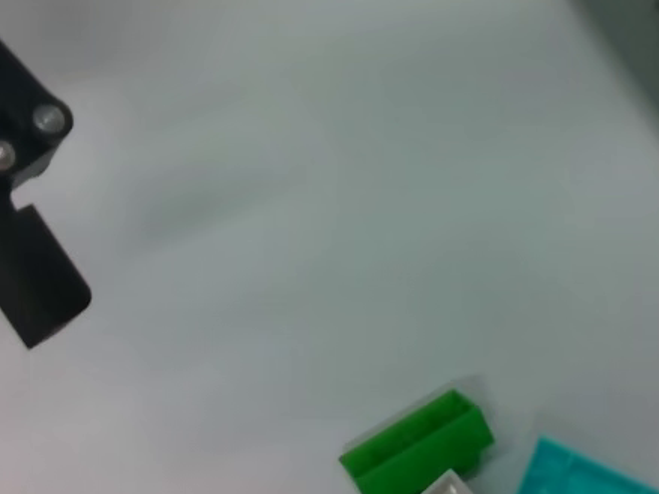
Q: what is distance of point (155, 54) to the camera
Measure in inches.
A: 10.3 in.
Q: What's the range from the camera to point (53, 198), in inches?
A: 9.7 in.
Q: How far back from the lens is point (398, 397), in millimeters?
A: 216 mm.
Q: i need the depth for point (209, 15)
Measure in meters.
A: 0.267 m.
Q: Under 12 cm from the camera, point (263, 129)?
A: No.
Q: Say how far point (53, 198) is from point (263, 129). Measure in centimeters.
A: 5.9 cm.
